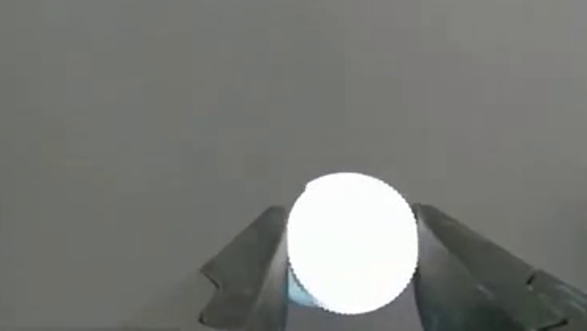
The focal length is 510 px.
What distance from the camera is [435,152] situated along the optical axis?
0.806ft

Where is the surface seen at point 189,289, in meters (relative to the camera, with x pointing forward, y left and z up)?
(0.069, 0.014, -0.016)

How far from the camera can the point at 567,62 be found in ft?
0.837

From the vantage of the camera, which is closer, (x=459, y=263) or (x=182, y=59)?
(x=459, y=263)

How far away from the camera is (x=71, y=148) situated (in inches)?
10.06

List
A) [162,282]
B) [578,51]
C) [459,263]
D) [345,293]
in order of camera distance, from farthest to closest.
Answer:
[578,51]
[162,282]
[345,293]
[459,263]

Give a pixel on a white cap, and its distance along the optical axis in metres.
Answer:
(353, 243), 0.102 metres

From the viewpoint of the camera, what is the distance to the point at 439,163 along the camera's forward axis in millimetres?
244

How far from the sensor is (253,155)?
250mm

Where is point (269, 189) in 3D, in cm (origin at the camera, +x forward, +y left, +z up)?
(24.5, 1.1, -1.1)

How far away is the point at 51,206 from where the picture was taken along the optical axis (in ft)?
0.813

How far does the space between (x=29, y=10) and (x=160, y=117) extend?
104mm

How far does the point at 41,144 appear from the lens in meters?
0.257

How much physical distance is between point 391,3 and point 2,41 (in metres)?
0.213

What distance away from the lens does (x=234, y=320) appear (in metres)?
0.061

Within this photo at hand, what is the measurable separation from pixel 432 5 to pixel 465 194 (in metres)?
0.103

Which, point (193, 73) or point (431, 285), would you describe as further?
point (193, 73)

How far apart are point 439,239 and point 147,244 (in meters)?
0.181
